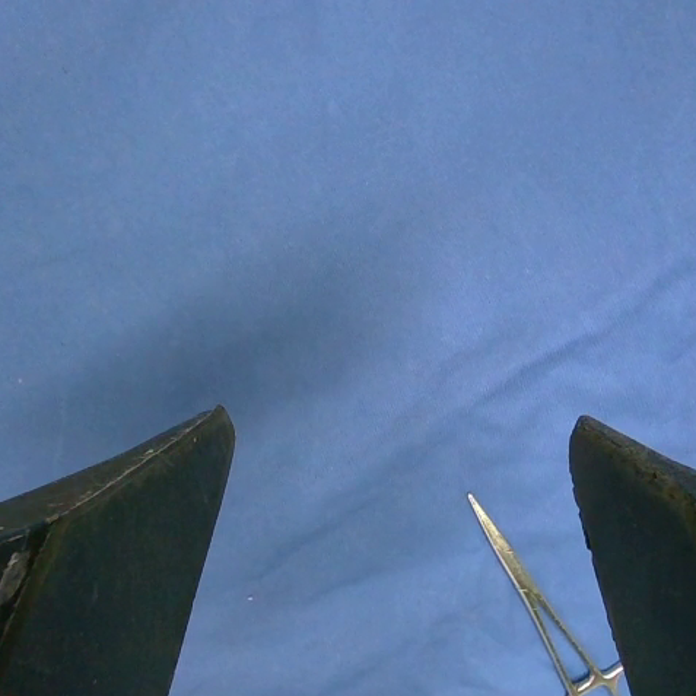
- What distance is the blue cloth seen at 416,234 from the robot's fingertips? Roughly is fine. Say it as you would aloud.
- one hundred six millimetres
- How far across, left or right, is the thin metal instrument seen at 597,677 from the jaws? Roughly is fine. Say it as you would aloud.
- one hundred one millimetres to the right
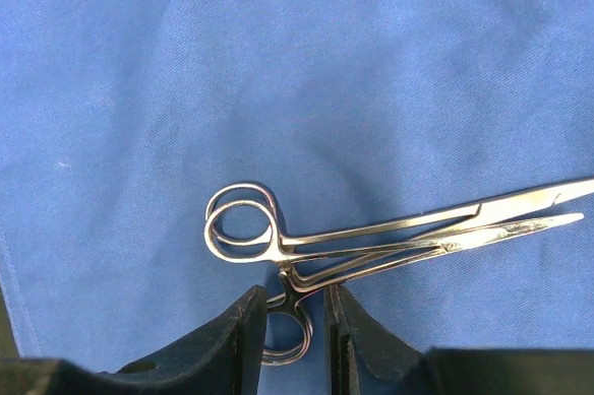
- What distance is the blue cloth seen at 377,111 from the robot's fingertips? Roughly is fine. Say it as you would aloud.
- seventy-one millimetres
